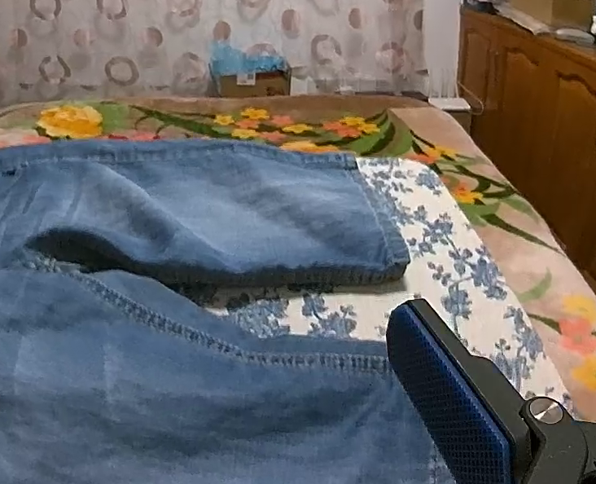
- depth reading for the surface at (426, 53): 2097 mm
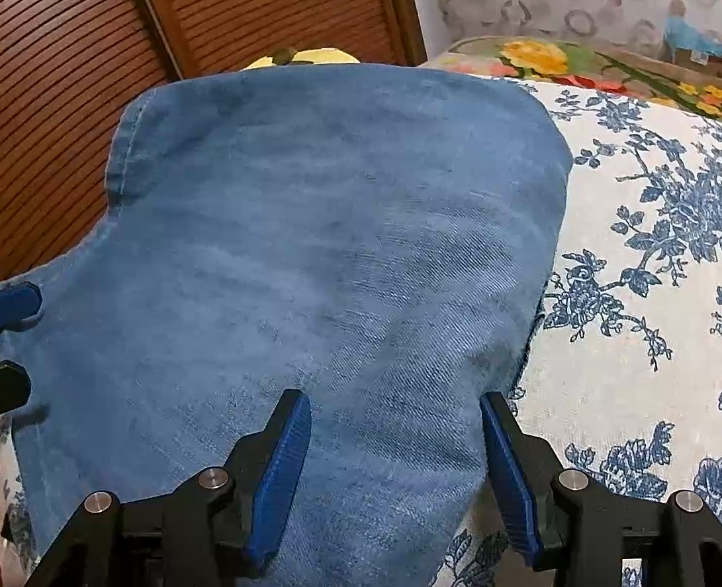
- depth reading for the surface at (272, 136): 204 mm
